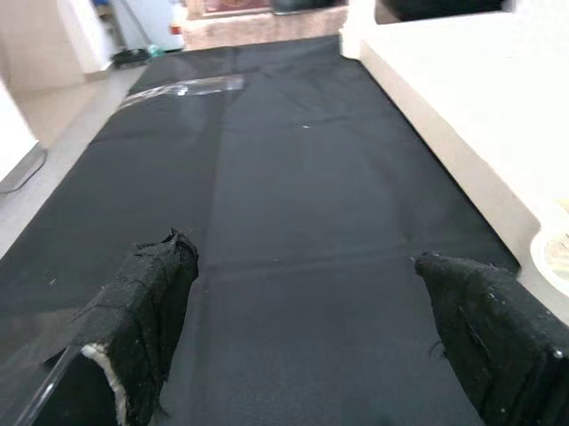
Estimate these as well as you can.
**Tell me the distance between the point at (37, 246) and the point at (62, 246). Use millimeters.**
20 mm

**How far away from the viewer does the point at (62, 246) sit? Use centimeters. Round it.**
27 cm

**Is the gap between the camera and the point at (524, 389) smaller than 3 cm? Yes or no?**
No

